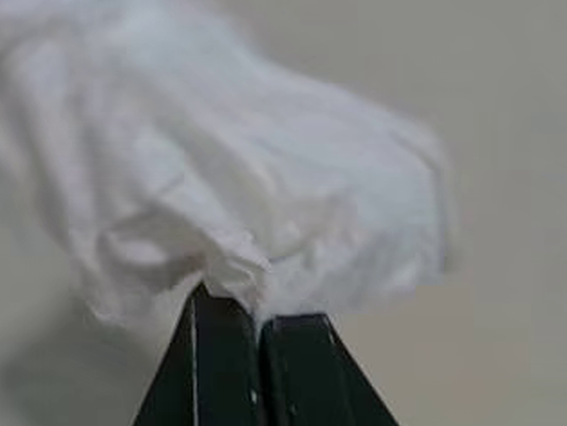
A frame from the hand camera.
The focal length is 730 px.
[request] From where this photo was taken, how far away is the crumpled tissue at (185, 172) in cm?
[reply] ~11.1 centimeters
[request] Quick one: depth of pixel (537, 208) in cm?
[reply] ~30.3 centimeters
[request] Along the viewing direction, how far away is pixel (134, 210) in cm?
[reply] ~10.6 centimeters
